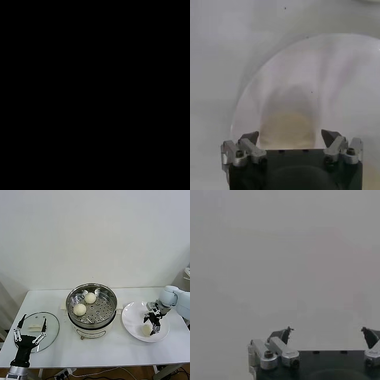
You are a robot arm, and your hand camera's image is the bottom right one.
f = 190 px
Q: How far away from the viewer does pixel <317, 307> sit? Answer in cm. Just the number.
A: 56.2
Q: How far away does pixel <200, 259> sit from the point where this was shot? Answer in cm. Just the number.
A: 59.5
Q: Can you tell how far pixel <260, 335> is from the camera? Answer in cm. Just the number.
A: 58.4
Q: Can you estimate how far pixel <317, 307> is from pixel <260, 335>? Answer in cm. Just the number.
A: 18.7
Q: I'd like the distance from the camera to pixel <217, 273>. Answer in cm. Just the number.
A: 59.2
